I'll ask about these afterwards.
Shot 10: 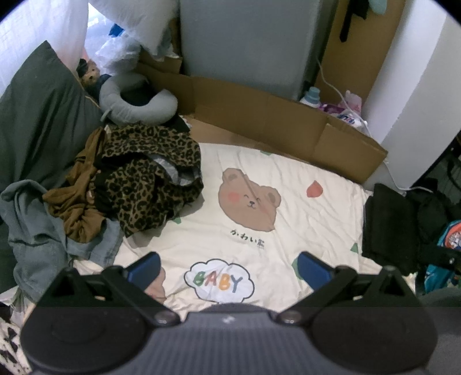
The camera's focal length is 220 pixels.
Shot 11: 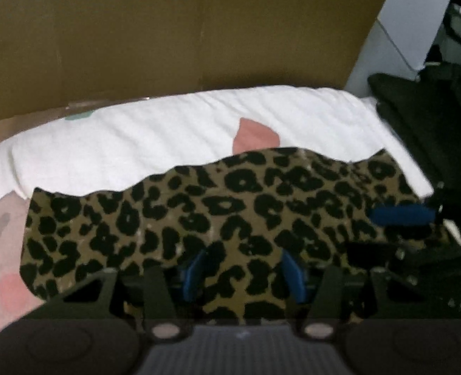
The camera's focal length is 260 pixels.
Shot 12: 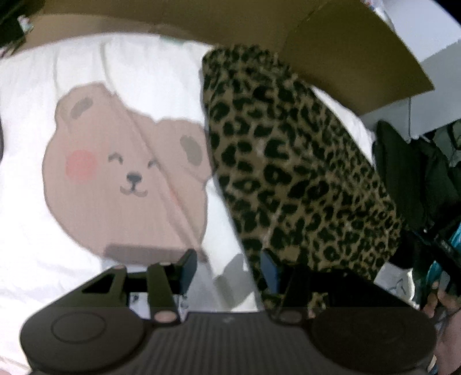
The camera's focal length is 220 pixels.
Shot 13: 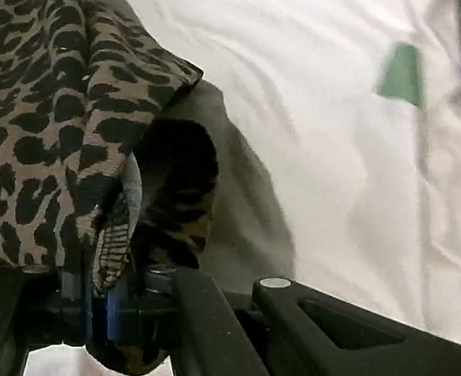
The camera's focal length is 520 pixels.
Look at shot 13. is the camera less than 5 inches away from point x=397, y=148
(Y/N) N.
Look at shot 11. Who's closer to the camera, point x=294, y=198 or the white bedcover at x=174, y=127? That would be point x=294, y=198.
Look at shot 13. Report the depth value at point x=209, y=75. Close to 12.8 inches.
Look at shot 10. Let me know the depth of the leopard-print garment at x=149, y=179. The camera is 19.9 inches from the leopard-print garment at x=149, y=179.
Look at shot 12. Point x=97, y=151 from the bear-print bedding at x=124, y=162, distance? approx 1.2 inches
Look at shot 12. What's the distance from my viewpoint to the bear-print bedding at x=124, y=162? Around 7.5 inches.
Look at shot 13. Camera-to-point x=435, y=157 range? It's roughly 10.7 inches from the lens.
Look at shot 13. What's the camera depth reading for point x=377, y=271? About 10.3 inches.
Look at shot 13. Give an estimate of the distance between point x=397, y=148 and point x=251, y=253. About 3.8 inches.
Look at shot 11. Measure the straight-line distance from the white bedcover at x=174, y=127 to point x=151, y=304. My estimate is 8.6 inches.
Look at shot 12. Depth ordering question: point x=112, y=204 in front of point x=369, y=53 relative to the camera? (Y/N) Y.
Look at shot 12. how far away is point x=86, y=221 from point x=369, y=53 approx 19.9 inches
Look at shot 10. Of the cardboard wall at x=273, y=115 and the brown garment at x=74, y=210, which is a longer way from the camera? The cardboard wall sits farther back.
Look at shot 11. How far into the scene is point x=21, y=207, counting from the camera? About 7.3 inches from the camera.
